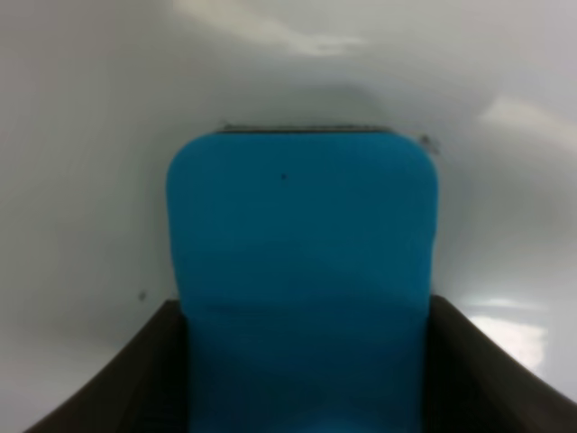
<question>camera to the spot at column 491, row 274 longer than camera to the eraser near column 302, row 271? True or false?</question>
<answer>true</answer>
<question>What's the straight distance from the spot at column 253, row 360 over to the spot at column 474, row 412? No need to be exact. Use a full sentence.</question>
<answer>The Euclidean distance from the spot at column 253, row 360 to the spot at column 474, row 412 measures 5 centimeters.</answer>
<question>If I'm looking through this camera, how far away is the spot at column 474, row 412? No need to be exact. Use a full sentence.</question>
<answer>Judging by eye, the spot at column 474, row 412 is 11 centimeters from the camera.</answer>
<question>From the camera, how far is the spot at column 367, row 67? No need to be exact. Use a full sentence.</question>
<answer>The distance from the camera to the spot at column 367, row 67 is 13 centimeters.</answer>
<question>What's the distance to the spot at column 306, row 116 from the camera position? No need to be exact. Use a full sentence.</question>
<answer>The range from the camera to the spot at column 306, row 116 is 13 centimeters.</answer>
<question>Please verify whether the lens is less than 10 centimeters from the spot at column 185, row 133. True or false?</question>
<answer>false</answer>
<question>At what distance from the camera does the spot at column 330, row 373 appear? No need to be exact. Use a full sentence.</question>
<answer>Measured from the camera, the spot at column 330, row 373 is 12 centimeters away.</answer>
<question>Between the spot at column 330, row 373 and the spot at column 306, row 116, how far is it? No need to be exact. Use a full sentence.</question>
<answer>The direct distance between the spot at column 306, row 116 and the spot at column 330, row 373 works out to 6 centimeters.</answer>
